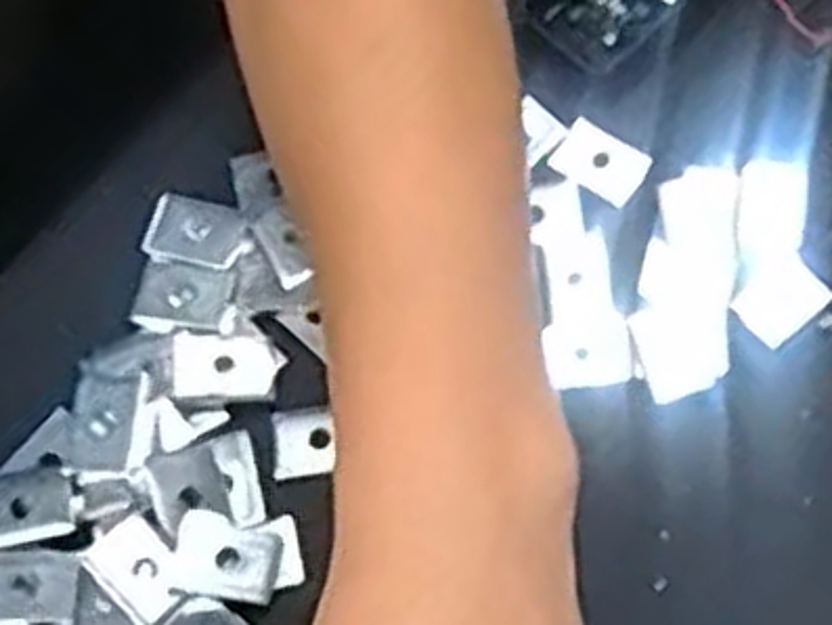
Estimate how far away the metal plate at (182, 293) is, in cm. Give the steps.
Endpoints: (132, 305), (235, 305)
Physical size ≈ 3.1 cm
Size in the image = 235 - 132 = 103 px
Focal length ≈ 1400 px
Depth = focal length * physical size / size in the image = 1400 * 3.1 / 103 = 42.1 cm
